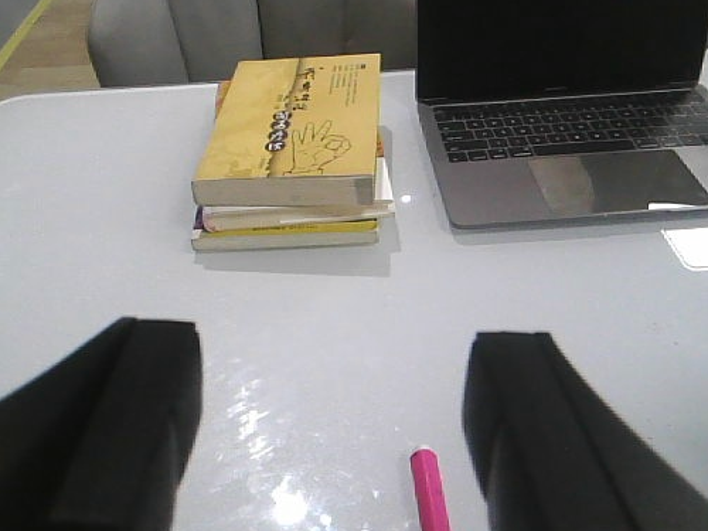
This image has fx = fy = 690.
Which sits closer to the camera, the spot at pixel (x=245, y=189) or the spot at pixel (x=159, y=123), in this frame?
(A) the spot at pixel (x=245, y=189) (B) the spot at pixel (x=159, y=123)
(A)
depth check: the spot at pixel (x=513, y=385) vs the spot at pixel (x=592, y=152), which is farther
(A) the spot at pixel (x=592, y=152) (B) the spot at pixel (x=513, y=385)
(A)
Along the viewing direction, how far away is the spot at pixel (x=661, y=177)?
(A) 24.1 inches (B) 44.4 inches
(A)
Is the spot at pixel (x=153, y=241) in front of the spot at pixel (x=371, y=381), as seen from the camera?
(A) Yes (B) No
(B)
